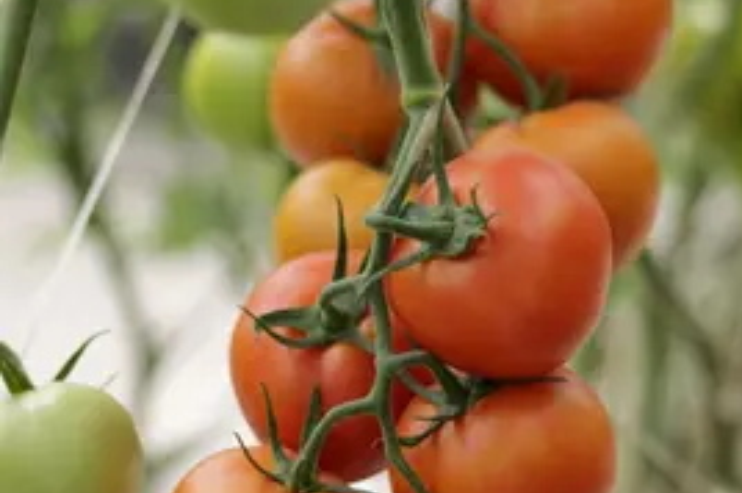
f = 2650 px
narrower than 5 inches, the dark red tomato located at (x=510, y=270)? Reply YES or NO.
YES.
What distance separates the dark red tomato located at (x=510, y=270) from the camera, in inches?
Roughly 28.8 inches.
